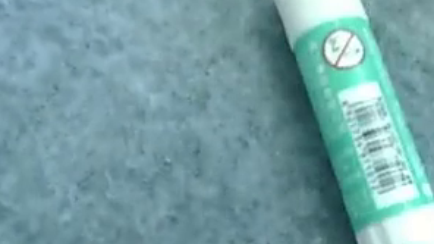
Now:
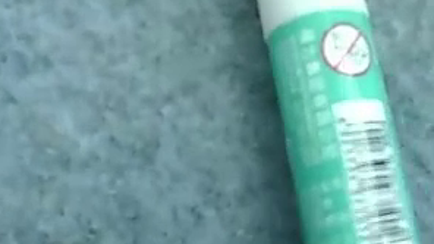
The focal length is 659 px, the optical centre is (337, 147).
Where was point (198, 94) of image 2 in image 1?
[234, 54]
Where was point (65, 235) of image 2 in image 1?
[147, 167]
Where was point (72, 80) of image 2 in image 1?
[140, 54]
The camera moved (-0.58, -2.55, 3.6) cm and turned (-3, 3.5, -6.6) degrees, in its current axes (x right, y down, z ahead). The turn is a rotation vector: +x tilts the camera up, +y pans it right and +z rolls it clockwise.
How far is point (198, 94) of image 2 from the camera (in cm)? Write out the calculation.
Match in image 1: (234, 54)
Lens distortion: small
Corrected for the turn = (234, 54) rotated by (3, -3.5, 6.6) degrees = (205, 3)
Shift in y = 3 − 94 = -91 px
Pixels from centre = 3 − 147 = -144 px
Depth = (focal length × move down − pixels from centre × move ahead) / shift = (659 × (-2.55) − (-144) × 3.6) / (-91) = (-1680.45 − (-518.4)) / (-91) = -1162.05 / (-91) = 12.8 cm
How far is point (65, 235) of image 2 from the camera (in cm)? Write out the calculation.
Match in image 1: (147, 167)
Lens distortion: small
Corrected for the turn = (147, 167) rotated by (3, -3.5, 6.6) degrees = (103, 108)
Shift in y = 108 − 235 = -127 px
Pixels from centre = 108 − 147 = -39 px
Depth = (focal length × move down − pixels from centre × move ahead) / shift = (659 × (-2.55) − (-39) × 3.6) / (-127) = (-1680.45 − (-140.4)) / (-127) = -1540.05 / (-127) = 12.1 cm
